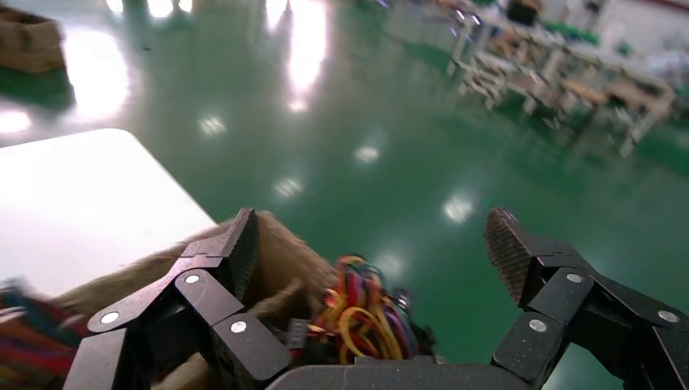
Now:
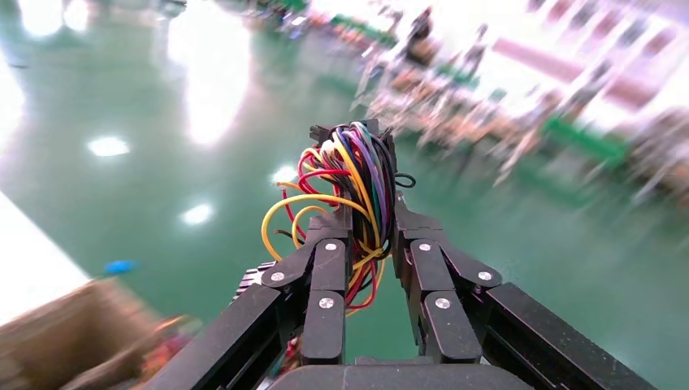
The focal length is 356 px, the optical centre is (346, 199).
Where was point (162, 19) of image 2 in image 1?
[258, 1]
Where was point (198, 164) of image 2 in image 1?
[296, 134]
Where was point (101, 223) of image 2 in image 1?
[214, 187]
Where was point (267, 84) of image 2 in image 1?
[356, 54]
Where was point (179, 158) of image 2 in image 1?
[278, 128]
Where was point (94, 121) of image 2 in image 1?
[204, 95]
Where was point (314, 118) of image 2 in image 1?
[405, 86]
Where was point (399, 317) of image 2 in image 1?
[505, 295]
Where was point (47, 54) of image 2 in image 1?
[165, 38]
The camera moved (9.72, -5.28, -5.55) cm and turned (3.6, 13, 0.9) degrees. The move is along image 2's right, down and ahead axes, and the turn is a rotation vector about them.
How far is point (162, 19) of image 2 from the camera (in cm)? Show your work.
In image 1: (258, 1)
Lens distortion: small
Corrected for the turn = (258, 1) rotated by (-3.6, -13, -0.9) degrees = (167, 16)
Disparity in x = 167 - 162 = 5 px, too small to triangulate
Depth by eye ≈ 445.5 cm
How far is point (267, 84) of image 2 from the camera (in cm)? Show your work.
In image 1: (356, 54)
Lens distortion: small
Corrected for the turn = (356, 54) rotated by (-3.6, -13, -0.9) degrees = (273, 77)
Disparity in y = 77 - 84 = -7 px, too small to triangulate
Depth by eye ≈ 391.2 cm
